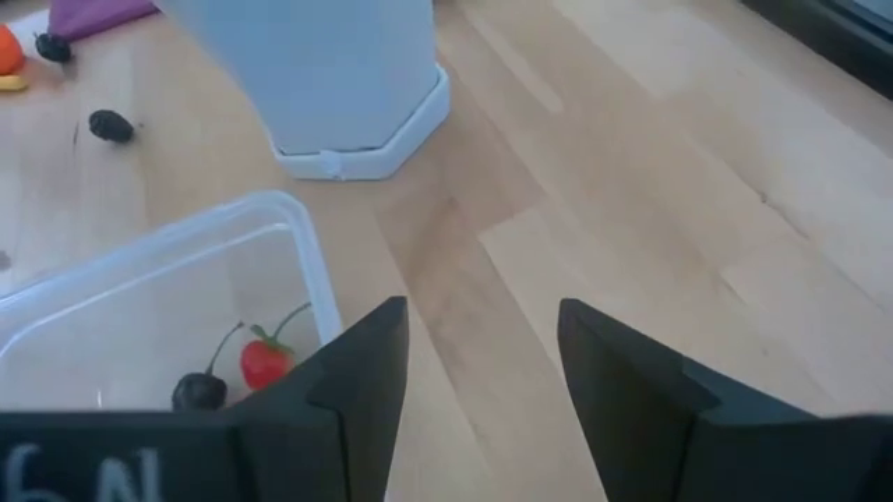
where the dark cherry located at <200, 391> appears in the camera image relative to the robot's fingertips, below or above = below
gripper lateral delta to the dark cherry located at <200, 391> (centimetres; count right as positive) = -12.6
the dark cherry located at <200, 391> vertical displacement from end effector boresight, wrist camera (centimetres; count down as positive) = 8.1
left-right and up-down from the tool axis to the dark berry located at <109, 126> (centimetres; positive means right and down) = (-25.7, -2.4)
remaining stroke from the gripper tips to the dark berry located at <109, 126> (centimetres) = 24.7
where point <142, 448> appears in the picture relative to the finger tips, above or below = below
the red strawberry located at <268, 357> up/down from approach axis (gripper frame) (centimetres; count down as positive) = 7.0
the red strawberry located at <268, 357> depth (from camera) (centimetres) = 22.1
